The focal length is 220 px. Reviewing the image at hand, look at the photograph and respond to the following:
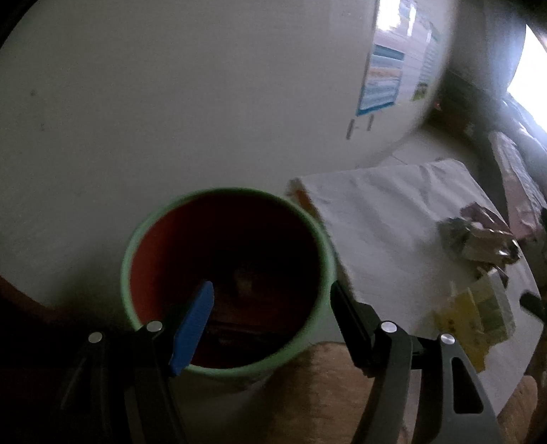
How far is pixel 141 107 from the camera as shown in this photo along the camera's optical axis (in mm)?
235

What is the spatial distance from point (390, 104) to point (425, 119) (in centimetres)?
125.5

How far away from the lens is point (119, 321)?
1.402ft

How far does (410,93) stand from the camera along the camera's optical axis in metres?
0.91

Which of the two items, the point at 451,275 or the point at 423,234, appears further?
the point at 423,234

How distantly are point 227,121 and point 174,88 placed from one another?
0.12 m

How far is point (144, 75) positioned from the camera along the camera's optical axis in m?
0.21

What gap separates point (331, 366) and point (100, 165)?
38.3cm

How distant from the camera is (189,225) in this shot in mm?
305

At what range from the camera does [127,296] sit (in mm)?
184

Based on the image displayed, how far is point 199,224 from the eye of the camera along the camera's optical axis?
313 millimetres

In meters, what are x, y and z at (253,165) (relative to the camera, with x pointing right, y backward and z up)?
(-0.044, -0.484, 0.127)

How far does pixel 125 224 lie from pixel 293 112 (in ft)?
1.38

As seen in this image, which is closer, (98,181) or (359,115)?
(98,181)

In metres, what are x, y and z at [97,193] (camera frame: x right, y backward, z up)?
(-0.271, -0.255, 0.048)

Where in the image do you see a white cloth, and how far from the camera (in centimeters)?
[396,217], 30.9 centimeters

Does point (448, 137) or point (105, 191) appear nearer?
point (105, 191)

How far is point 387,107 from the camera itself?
79.6 centimetres
